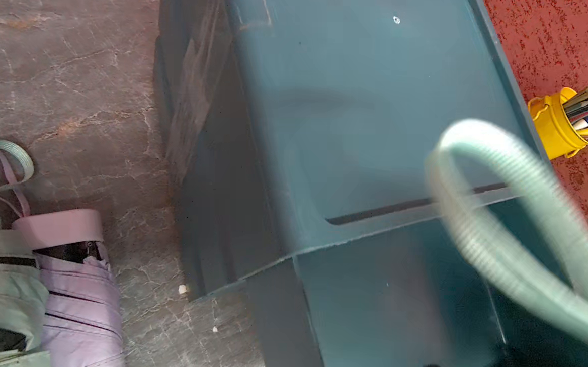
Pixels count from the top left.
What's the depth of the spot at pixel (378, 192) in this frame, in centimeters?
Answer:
The camera sees the spot at pixel (378, 192) at a depth of 13.8 cm.
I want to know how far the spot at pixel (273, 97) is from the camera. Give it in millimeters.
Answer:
In camera coordinates, the spot at pixel (273, 97) has a depth of 130 mm.
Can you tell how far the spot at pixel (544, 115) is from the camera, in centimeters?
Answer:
The z-distance from the camera to the spot at pixel (544, 115) is 50.8 cm.
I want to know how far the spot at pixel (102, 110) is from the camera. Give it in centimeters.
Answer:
The estimated depth of the spot at pixel (102, 110) from the camera is 32.9 cm.
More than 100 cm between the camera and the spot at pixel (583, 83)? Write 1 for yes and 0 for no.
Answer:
0
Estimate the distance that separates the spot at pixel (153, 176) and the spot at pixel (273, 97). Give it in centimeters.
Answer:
Measured in 3D, the distance from the spot at pixel (153, 176) to the spot at pixel (273, 97) is 23.3 cm.
